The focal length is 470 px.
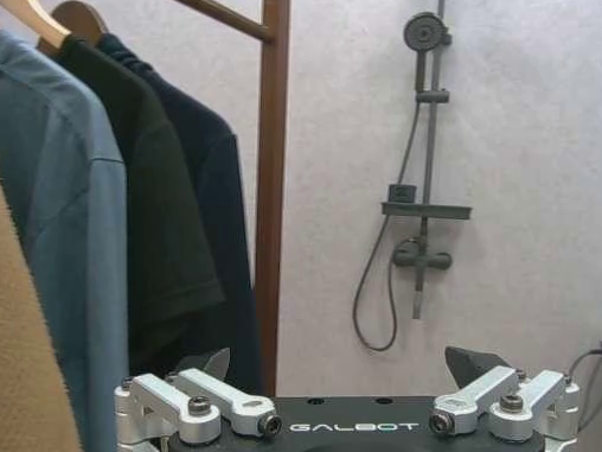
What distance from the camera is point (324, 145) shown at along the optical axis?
1644 mm

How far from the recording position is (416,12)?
5.046 ft

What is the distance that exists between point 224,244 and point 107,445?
0.190 m

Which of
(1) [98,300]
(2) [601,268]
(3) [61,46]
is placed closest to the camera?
(1) [98,300]

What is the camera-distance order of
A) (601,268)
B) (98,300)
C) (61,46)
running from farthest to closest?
1. (601,268)
2. (61,46)
3. (98,300)

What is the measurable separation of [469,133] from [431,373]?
81.4cm

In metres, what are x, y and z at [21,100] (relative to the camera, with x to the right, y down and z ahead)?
(-0.216, -0.097, 0.371)

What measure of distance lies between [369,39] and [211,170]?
132.7cm

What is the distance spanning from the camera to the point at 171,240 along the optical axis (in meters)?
0.381

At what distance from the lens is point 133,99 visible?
40.3 cm

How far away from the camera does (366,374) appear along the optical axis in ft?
5.329

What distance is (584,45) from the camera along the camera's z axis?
141.7 cm

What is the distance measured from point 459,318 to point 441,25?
2.990 feet

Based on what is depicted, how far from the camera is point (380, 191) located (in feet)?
5.226

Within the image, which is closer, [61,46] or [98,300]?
[98,300]

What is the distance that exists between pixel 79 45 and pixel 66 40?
0.55 inches

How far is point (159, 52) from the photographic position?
181.3cm

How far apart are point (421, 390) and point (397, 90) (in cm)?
102.7

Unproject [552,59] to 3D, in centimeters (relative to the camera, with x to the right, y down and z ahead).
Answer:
(78.2, -51.5, 144.1)

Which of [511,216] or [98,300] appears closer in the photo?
[98,300]

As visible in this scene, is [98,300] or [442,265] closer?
[98,300]

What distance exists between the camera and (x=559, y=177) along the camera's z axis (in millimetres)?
1444

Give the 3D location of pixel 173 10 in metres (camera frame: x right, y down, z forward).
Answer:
(-0.469, -0.795, 1.768)
